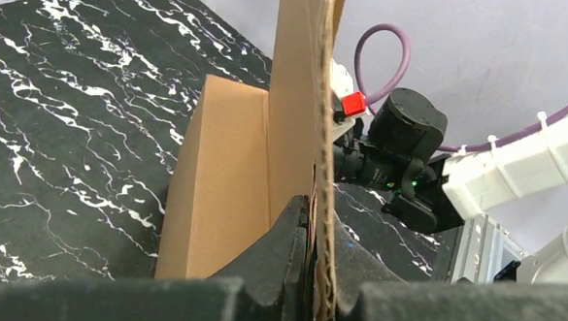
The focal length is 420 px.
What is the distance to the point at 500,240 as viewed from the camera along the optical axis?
76.9cm

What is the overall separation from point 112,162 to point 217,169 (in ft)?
0.696

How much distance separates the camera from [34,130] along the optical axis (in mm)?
488

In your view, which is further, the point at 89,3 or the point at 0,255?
the point at 89,3

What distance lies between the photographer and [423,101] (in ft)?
1.384

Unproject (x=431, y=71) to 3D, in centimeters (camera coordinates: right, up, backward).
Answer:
(25.0, 15.1, -68.9)

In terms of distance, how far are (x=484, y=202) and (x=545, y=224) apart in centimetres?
44.0

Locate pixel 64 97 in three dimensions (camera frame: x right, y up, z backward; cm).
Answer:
(-26.7, 7.7, -53.2)

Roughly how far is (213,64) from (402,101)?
386 mm

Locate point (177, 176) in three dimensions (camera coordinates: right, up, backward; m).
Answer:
(-0.112, -0.016, -0.454)

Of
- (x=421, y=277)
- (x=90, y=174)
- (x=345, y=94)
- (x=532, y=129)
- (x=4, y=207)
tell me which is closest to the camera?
(x=345, y=94)

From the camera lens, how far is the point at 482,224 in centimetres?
77.6

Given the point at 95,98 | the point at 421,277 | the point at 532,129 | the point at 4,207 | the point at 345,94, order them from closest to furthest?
the point at 345,94 < the point at 532,129 < the point at 4,207 < the point at 95,98 < the point at 421,277

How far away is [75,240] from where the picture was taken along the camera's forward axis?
43.4 centimetres

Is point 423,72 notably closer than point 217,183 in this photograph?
No

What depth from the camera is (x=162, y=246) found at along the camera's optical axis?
0.440m

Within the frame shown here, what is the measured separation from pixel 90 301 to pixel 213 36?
75.5 cm

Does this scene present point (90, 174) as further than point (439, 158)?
Yes

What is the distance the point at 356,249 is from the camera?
0.312ft

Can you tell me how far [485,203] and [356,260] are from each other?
379 millimetres

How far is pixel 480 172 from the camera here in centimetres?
40.4

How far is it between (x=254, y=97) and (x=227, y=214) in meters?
0.135

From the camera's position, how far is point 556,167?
0.368 metres
